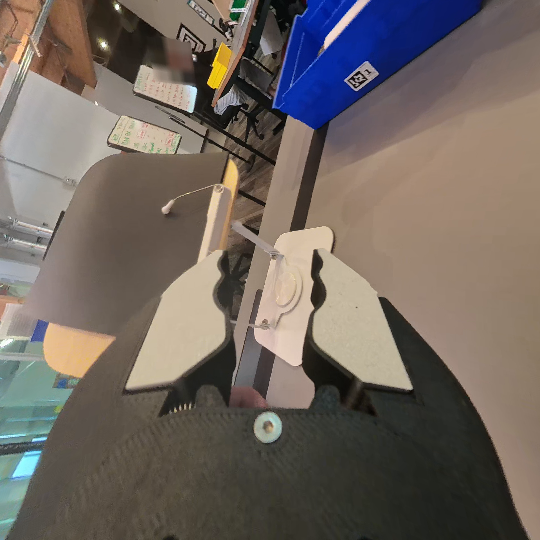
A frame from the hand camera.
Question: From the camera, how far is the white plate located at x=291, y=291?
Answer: Roughly 38.4 centimetres.

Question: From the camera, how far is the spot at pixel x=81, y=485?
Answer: Roughly 4.1 centimetres.

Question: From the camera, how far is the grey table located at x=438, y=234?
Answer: Roughly 22.9 centimetres.

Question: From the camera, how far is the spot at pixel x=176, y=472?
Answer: Roughly 4.3 centimetres.

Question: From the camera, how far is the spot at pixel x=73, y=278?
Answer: Roughly 34.2 centimetres.

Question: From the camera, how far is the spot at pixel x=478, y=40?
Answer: Roughly 24.6 centimetres.

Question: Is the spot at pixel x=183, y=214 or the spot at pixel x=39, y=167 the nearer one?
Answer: The spot at pixel x=183, y=214.

